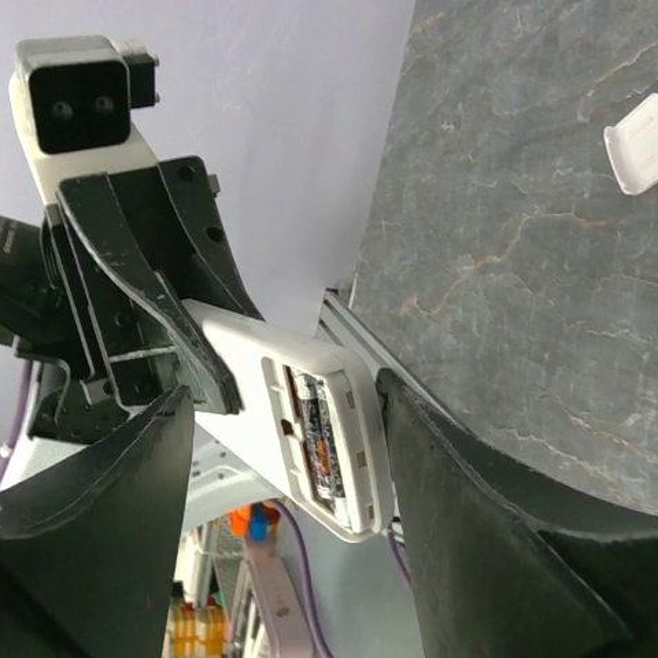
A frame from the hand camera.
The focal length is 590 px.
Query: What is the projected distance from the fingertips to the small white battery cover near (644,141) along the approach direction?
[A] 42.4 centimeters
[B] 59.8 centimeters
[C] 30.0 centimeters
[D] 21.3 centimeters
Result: [D]
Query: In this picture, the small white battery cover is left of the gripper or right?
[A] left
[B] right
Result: [B]
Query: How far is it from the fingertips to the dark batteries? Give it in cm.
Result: 1.8 centimeters
